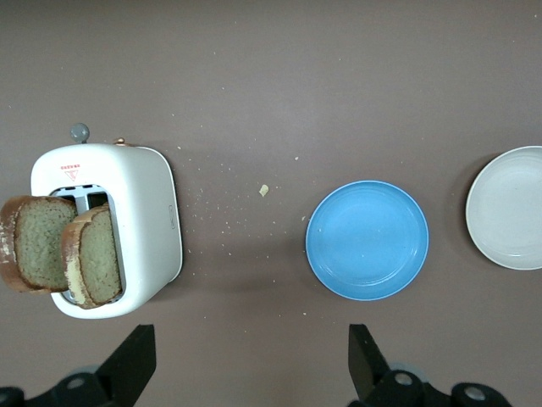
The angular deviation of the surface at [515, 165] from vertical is 84°.
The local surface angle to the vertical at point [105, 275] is 1°.
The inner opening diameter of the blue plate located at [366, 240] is 18.9 centimetres.
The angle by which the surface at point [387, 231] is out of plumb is 87°.
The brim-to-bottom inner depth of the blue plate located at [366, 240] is 1.6 centimetres.
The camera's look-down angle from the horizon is 84°.
